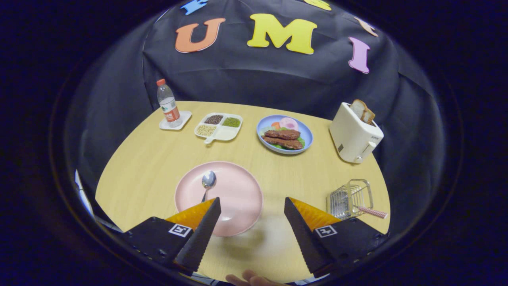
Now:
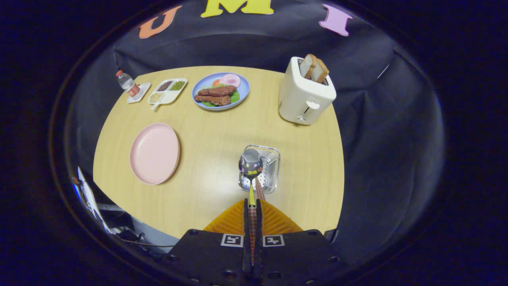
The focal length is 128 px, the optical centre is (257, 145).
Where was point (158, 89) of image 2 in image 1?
[206, 121]
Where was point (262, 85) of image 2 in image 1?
[316, 130]
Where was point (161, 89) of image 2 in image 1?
[210, 122]
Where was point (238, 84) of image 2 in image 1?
[297, 129]
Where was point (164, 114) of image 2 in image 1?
[223, 152]
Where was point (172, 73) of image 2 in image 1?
[216, 107]
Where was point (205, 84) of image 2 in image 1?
[267, 126]
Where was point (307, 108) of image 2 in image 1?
[366, 147]
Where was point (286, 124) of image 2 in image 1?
[345, 164]
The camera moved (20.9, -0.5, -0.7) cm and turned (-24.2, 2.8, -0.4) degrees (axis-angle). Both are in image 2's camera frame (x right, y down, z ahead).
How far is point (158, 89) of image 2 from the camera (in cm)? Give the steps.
Same point in image 1: (206, 121)
Lens distortion: too large to triangulate
Estimated depth ≈ 37.3 cm
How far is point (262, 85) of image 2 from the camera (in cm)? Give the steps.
Same point in image 1: (316, 130)
Lens distortion: too large to triangulate
Estimated depth ≈ 45.0 cm
